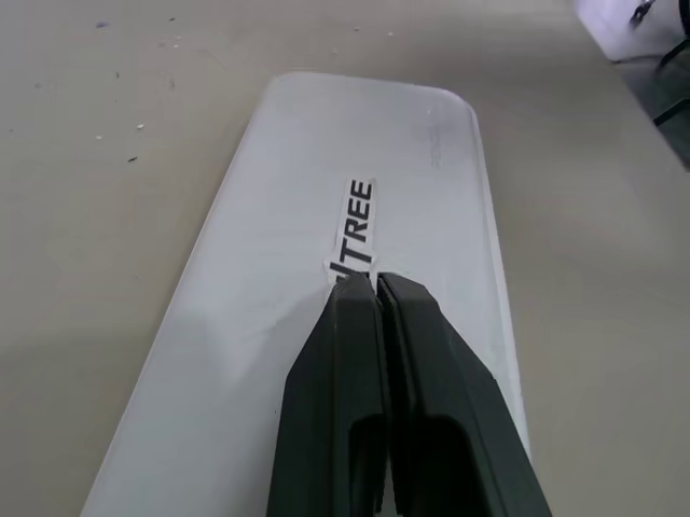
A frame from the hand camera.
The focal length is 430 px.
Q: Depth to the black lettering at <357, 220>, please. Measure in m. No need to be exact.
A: 0.12 m
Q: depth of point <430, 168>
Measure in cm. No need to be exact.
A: 14 cm
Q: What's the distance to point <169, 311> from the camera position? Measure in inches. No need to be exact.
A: 4 in
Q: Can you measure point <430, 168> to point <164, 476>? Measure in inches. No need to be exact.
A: 4 in
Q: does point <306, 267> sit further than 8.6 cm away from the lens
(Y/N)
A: Y
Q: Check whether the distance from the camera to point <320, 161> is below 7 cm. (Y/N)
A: N
